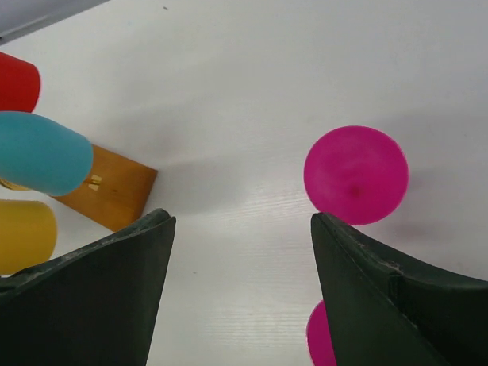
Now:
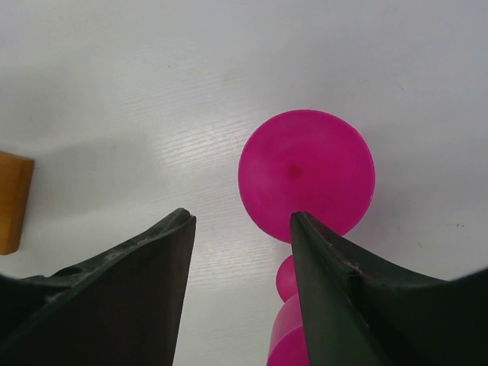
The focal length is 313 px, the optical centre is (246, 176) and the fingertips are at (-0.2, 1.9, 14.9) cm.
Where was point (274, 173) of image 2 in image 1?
[336, 187]
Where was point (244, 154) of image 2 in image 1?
[309, 162]
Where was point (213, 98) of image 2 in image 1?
[295, 136]
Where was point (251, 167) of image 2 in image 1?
[316, 176]
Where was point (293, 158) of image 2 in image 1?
[351, 173]
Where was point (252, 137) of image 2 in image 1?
[316, 147]
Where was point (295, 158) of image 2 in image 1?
[353, 173]
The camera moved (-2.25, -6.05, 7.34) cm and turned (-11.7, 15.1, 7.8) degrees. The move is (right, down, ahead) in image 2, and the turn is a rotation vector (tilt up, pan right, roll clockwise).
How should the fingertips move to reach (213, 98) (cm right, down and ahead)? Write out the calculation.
Same point in image 1: (295, 136)
Lens distortion: small
Corrected for the turn = (295, 136) rotated by (11.7, -15.1, -7.8) degrees = (202, 68)
Disparity in y = 68 − 98 = -30 px
Pixels from centre = 68 − 176 = -108 px
Depth = (focal length × move down − pixels from centre × move ahead) / disparity = (313 × (-6.05) − (-108) × 7.34) / (-30) = (-1893.65 − (-792.72)) / (-30) = -1100.93 / (-30) = 36.7 cm
Right of the camera = (x − centre x) × depth / focal length = (213 − 246) × 36.7 / 313 = -3.9 cm
Down from the camera = (y − centre y) × depth / focal length = (98 − 176) × 36.7 / 313 = -9.1 cm
Offset = (right, down, depth) − fingertips = (-3.9, -9.1, 36.7) − (-0.2, 1.9, 14.9) = (-3.7, -11.0, 21.8) cm
Is that point where the fingertips would close? no
